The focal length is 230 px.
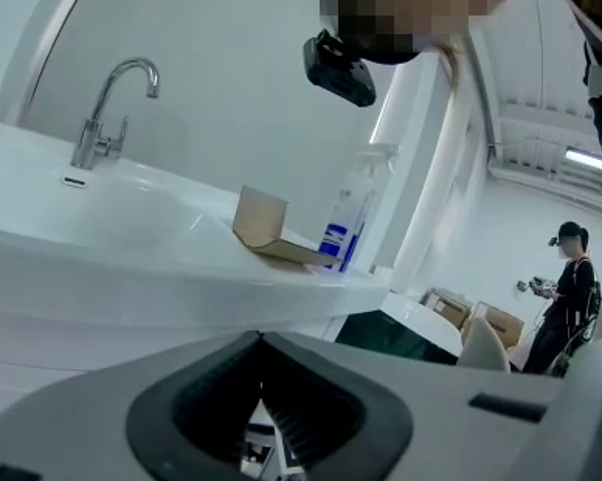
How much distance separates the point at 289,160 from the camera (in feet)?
3.346

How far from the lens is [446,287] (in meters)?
3.187

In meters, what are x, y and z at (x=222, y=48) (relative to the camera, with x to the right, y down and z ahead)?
(-0.250, -0.669, 0.633)

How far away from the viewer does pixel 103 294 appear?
0.128m

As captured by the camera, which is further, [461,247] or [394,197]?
[461,247]

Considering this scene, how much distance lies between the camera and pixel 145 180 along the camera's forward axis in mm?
483

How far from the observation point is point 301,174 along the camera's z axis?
1104 mm

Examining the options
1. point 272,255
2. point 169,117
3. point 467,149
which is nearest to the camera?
point 272,255

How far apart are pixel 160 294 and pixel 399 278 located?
7.614 feet

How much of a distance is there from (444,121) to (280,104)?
1.963 m

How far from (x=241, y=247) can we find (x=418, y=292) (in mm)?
2824

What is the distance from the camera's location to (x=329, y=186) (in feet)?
4.180

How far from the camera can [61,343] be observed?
0.447 feet

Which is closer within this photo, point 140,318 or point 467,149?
point 140,318

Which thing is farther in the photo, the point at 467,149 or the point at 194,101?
the point at 467,149

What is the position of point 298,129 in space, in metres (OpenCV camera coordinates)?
(0.000, -0.496, 0.985)

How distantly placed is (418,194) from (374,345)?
5.645ft

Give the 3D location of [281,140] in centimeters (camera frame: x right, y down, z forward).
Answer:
(-7.5, -43.0, 95.0)

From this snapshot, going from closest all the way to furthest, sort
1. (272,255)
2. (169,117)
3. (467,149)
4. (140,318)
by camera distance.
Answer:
(140,318)
(272,255)
(169,117)
(467,149)

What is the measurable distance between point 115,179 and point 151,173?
0.350 ft

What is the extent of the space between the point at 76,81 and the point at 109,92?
0.274 metres

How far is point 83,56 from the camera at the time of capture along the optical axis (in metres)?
0.370

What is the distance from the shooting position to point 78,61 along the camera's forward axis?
0.368 metres
